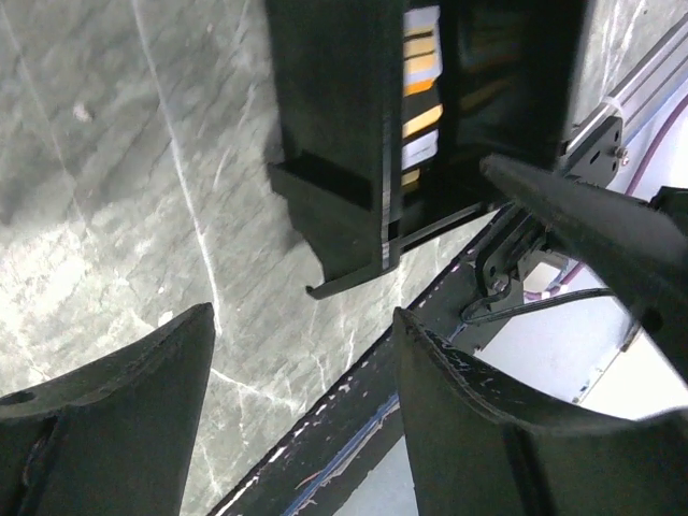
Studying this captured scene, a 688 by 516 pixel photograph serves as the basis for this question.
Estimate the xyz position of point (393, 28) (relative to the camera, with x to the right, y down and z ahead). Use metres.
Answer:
(0.014, -0.064, 0.129)

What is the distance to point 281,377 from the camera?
275 millimetres

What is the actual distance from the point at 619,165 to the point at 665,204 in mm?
140

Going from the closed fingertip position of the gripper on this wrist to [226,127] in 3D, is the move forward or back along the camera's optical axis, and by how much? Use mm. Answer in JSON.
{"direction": "forward", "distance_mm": 43}

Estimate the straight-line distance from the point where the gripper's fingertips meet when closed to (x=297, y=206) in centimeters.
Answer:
7.9

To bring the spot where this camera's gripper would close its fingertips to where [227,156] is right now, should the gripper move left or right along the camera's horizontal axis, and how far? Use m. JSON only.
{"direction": "left", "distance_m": 0.037}

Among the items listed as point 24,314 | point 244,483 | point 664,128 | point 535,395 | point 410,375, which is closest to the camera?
point 535,395

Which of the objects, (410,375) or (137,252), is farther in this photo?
(137,252)

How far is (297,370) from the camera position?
0.28 meters

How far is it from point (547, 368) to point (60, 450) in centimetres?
62.1

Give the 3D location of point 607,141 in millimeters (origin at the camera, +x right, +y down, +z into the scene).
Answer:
(231, -102, 417)

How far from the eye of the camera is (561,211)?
6.29 inches

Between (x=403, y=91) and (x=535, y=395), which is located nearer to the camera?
(x=535, y=395)

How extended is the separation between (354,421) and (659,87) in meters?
0.43

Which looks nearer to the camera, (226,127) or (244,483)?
(226,127)

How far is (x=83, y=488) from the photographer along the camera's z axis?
0.07 m

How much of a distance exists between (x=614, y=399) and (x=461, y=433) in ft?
2.92

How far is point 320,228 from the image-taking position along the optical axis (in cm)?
20.4

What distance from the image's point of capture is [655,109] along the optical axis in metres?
0.48

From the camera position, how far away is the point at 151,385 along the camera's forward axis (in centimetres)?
9.2

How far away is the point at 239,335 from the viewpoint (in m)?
0.24

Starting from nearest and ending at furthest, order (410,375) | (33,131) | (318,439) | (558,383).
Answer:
(410,375) → (33,131) → (318,439) → (558,383)

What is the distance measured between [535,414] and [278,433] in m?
0.26

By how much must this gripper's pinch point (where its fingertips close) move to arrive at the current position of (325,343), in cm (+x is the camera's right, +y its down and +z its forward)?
(0.1, 3.5, 14.1)

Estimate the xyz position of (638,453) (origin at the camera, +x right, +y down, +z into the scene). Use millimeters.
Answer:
(25, 17, 41)

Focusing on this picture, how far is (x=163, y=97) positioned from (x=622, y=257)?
16.7cm

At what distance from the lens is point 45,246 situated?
0.536 ft
